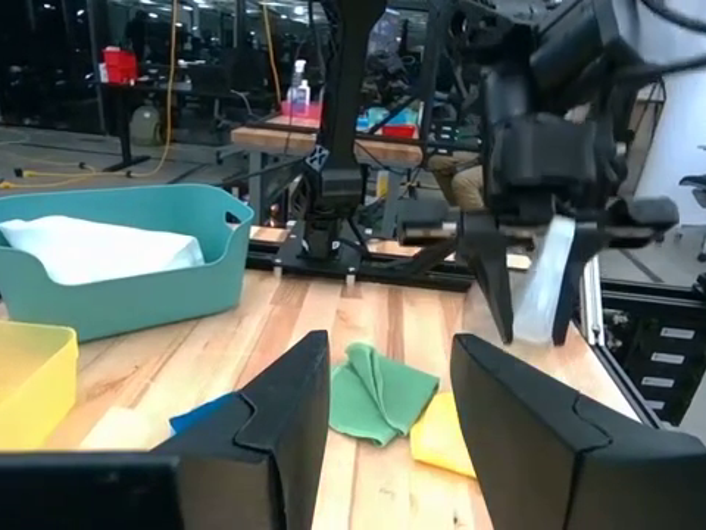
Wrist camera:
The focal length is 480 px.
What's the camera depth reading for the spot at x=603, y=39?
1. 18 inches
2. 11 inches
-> 2
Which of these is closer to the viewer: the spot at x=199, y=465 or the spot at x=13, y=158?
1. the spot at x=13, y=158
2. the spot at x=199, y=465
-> 2
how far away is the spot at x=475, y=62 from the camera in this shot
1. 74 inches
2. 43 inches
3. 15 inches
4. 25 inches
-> 3
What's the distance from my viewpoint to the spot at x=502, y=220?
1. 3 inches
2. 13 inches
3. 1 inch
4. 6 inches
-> 2
